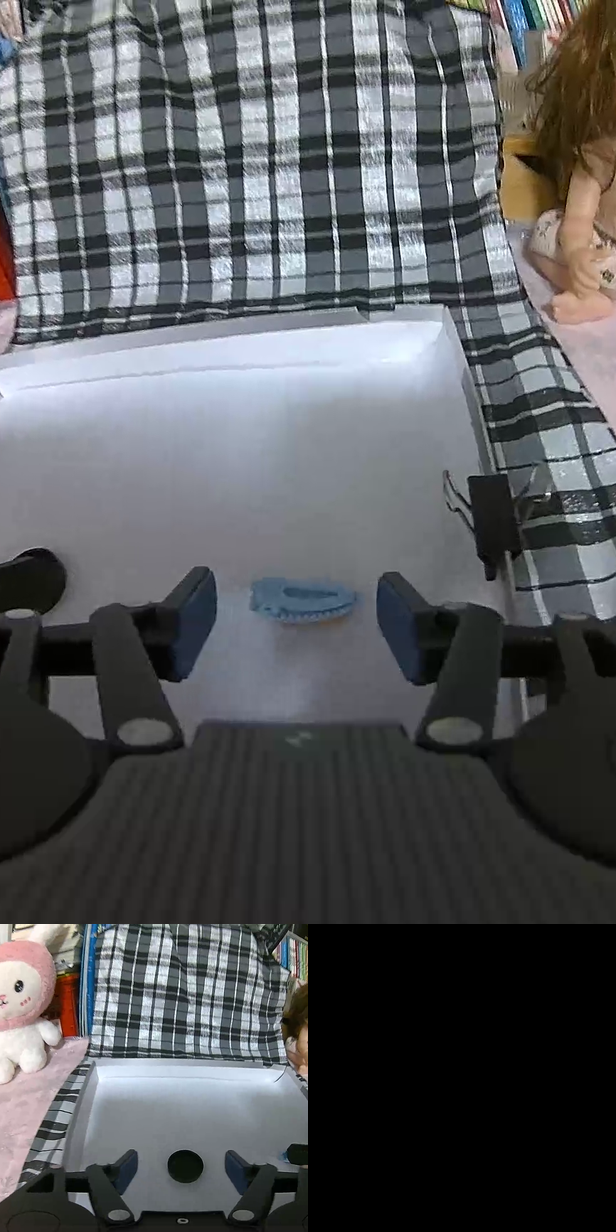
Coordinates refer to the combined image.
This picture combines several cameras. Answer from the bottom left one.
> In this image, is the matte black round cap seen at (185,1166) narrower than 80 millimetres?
yes
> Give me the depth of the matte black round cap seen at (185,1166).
0.195 metres
